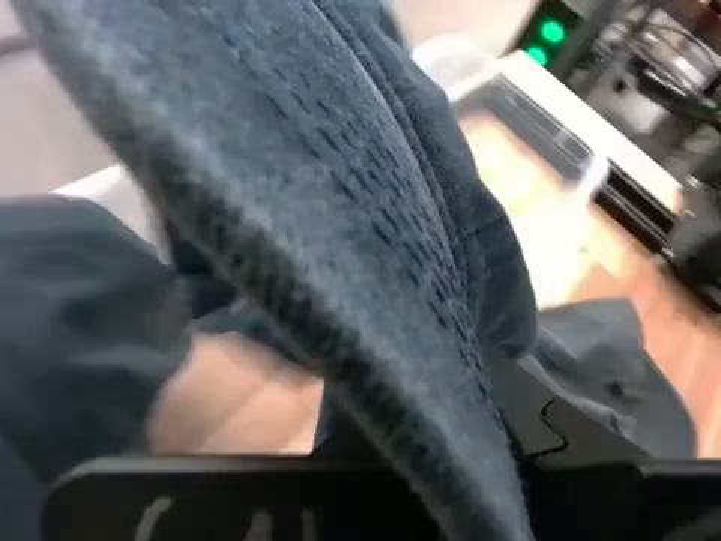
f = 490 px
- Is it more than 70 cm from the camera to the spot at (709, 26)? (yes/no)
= yes
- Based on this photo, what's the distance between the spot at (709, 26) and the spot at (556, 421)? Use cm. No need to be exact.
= 167
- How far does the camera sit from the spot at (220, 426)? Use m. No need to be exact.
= 0.36
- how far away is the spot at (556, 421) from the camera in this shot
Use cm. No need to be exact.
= 6
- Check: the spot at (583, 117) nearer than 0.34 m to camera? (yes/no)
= no
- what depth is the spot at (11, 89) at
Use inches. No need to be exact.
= 60
